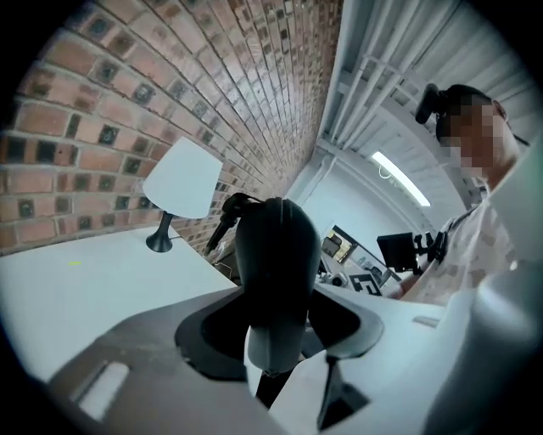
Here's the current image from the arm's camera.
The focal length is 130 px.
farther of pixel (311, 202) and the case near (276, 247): pixel (311, 202)
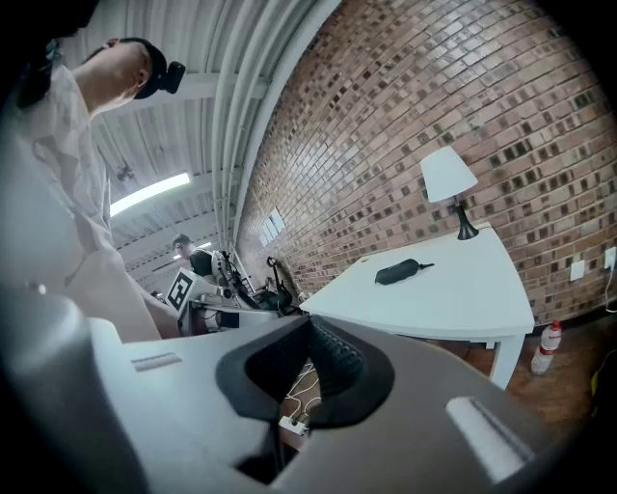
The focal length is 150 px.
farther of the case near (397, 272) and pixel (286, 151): pixel (286, 151)
